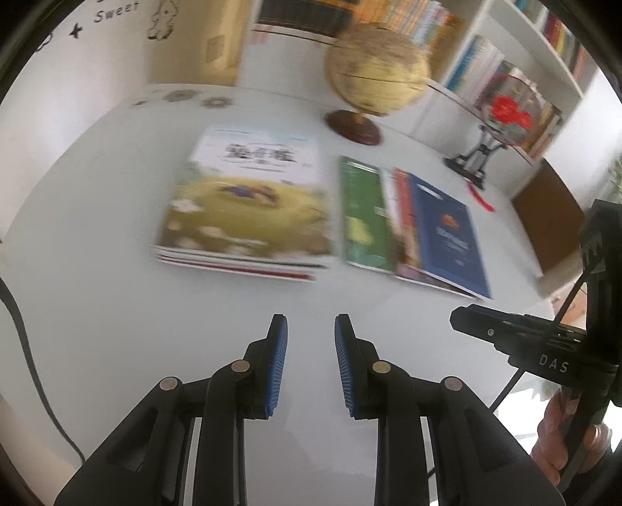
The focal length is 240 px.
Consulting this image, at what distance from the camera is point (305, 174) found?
281 millimetres

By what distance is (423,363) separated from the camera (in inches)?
9.27

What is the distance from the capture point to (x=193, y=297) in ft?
0.687

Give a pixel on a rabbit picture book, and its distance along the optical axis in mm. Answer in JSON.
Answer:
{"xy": [248, 202], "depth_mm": 235}

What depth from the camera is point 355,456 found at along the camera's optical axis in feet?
0.546

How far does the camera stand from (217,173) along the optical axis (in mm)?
246

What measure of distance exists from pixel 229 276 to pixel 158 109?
1.467ft

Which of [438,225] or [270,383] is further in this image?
[438,225]

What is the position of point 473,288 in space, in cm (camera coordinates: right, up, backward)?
(25.3, -4.5, -30.3)

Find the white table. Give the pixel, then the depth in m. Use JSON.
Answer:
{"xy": [116, 311], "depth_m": 0.176}

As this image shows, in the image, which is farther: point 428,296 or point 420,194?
point 420,194

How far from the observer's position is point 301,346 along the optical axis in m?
0.215

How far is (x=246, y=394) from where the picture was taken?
6.8cm

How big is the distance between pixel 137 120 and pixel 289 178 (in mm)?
383

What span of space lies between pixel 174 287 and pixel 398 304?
24.8 cm

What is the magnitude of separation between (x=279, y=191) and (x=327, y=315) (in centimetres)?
14.1

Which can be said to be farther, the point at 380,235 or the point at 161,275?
the point at 380,235

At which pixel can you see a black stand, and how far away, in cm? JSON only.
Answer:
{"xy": [477, 158], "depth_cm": 50.7}

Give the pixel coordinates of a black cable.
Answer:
[23,343]

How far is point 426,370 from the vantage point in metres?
0.231

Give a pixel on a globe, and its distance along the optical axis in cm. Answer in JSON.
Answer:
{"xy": [375, 74], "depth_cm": 30.2}

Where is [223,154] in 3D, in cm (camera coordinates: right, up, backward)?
(-10.6, 13.0, -26.5)
